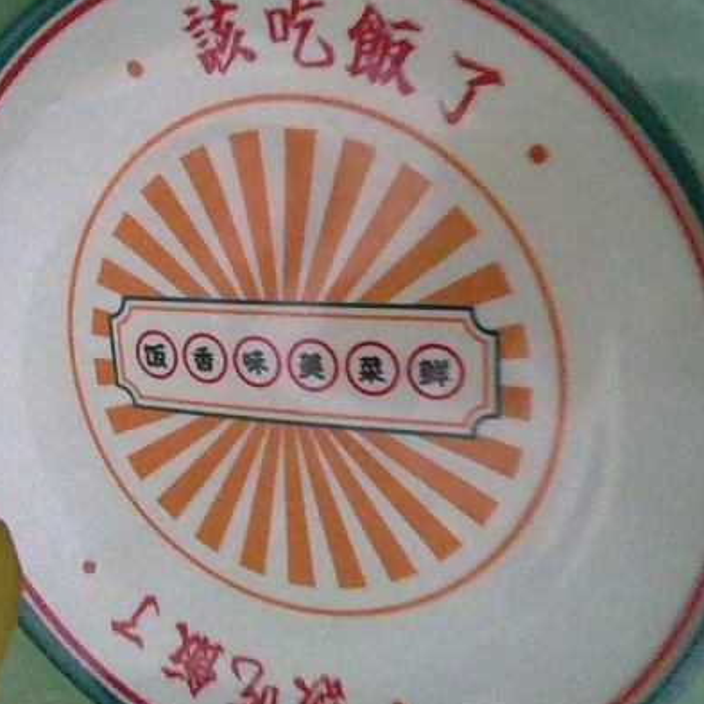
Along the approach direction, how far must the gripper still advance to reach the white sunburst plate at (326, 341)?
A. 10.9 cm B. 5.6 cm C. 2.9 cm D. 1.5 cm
B

